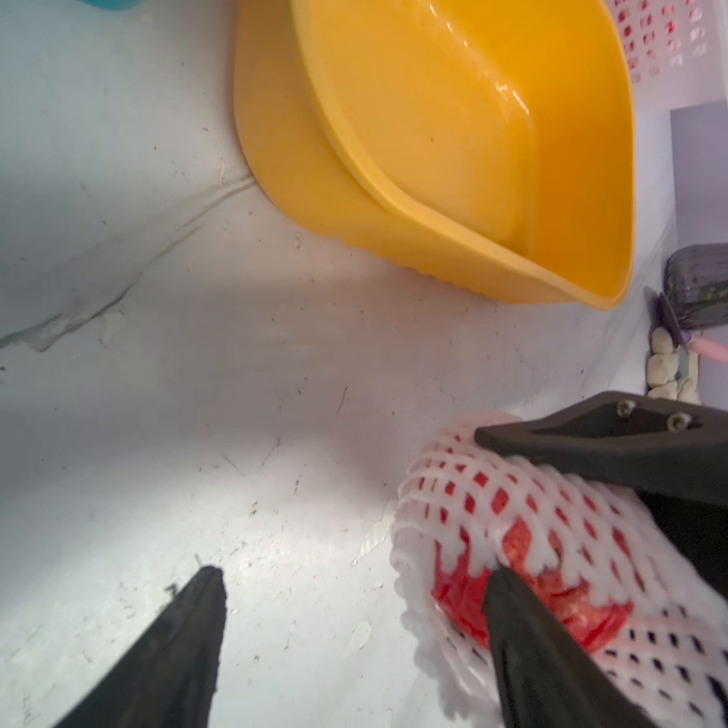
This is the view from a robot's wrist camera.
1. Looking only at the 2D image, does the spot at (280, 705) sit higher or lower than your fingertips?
lower
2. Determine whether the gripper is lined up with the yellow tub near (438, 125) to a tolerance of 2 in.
no
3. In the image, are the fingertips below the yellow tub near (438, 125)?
yes
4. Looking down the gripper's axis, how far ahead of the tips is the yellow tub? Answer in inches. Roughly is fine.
8
